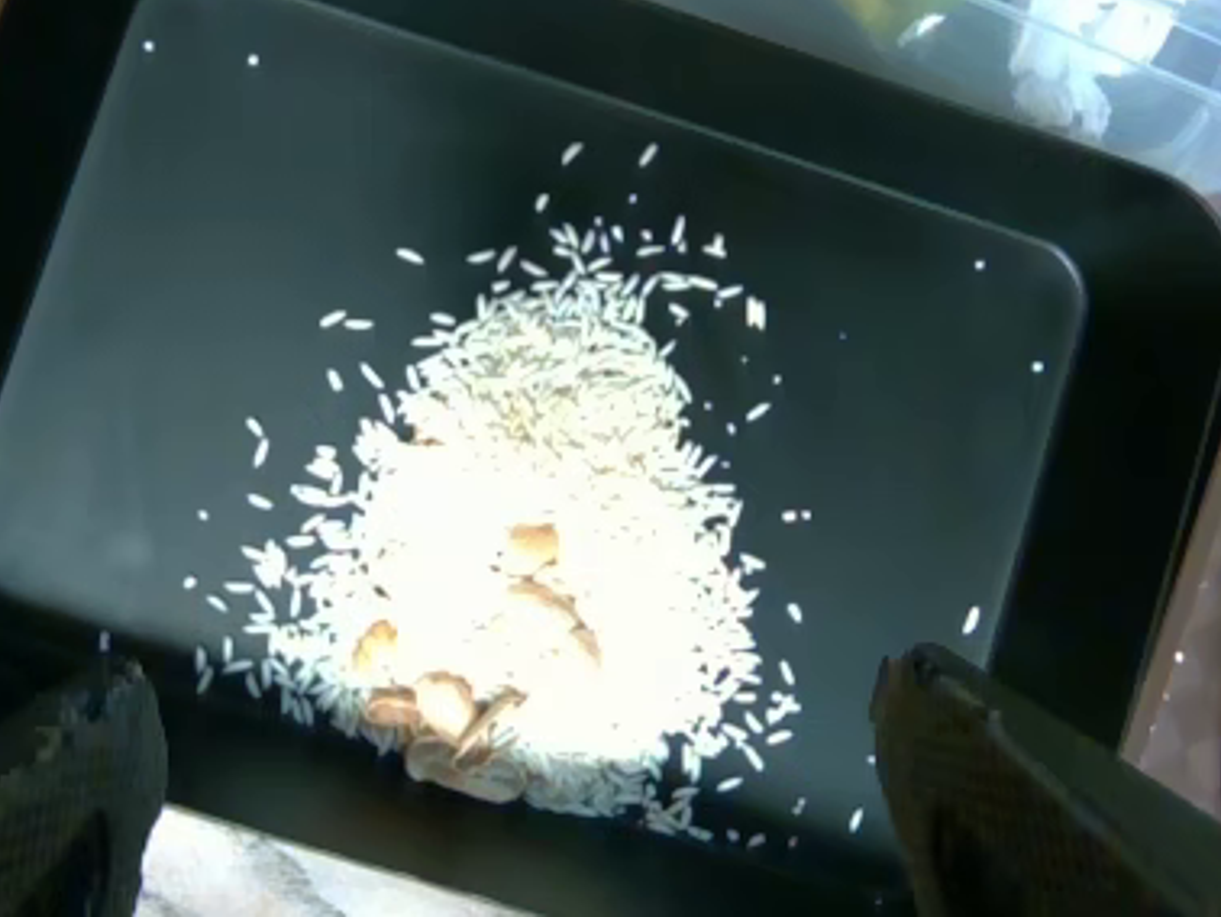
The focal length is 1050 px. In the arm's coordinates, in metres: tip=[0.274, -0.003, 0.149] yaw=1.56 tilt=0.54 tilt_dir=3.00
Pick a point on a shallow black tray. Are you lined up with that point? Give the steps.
Shallow black tray: at (289, 92)
Where the gripper would land: (454, 532)
Offset right in the picture ≈ -0.041 m
Offset up in the picture ≈ 0.105 m
Picture right, in the arm's axes = (cos(yaw), sin(yaw)) = (cos(1.56), sin(1.56)) = (0.011, 1.000)
Picture up, in the arm's axes = (-sin(yaw), cos(yaw)) = (-1.000, 0.011)
Move = offset right * picture right + offset up * picture up = -0.041 * (0.011, 1.000) + 0.105 * (-1.000, 0.011) = (-0.105, -0.040) m
New position = tip + move = (0.274, -0.003) + (-0.105, -0.040) = (0.169, -0.043) m
Distance to move = sqrt((-0.105)^2 + (-0.040)^2) = 0.112 m
Lined up (within 0.02 m)? 0.112 >= 0.02, so no
